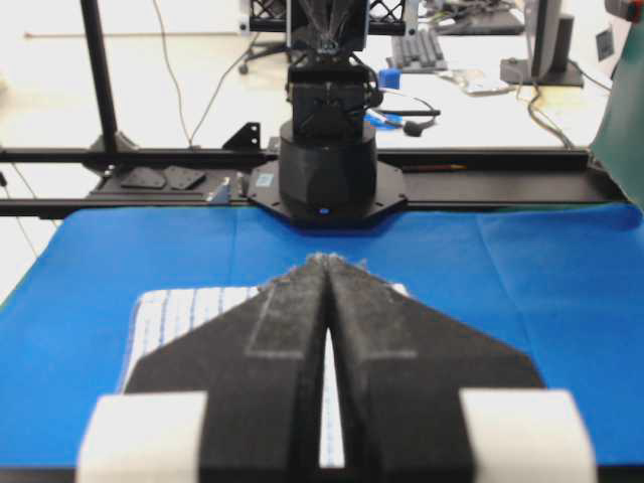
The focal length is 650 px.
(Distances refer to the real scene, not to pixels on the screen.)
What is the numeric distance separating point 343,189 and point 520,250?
0.228m

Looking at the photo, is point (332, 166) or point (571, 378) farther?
point (332, 166)

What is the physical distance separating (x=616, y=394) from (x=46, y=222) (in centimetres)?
71.9

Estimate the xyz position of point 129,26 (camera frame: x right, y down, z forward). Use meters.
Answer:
(-0.938, -1.116, 3.248)

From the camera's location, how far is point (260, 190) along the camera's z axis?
2.938 feet

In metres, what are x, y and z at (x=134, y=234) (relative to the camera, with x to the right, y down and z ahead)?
(-0.228, -0.020, 0.812)

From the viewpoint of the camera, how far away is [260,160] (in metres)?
1.035

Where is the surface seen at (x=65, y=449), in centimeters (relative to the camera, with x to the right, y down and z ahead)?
(-19.4, 15.3, 50.3)

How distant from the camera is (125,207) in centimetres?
89.2

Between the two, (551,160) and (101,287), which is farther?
(551,160)

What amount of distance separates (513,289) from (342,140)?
0.279 meters

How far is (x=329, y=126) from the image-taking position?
2.654ft

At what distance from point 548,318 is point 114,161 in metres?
0.712

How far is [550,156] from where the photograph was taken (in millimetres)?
1005

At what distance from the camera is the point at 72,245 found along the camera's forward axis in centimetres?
79.0

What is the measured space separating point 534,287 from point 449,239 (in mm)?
131

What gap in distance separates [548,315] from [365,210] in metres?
0.271

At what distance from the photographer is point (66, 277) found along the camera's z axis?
725 mm

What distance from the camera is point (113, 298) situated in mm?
688

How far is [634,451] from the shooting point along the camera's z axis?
19.56 inches

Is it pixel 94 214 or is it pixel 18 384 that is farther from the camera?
pixel 94 214
